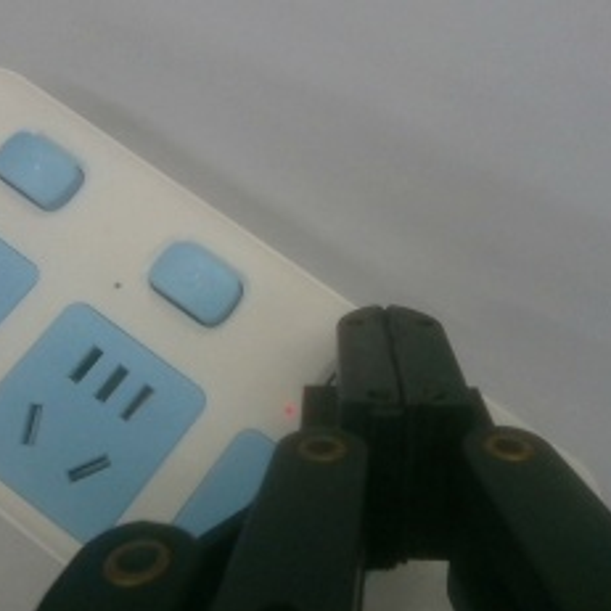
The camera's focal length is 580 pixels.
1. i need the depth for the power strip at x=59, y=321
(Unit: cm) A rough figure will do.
11 centimeters.
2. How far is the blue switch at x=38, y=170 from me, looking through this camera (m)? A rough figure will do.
0.12 meters.
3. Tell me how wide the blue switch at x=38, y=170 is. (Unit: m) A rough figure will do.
0.01 meters.
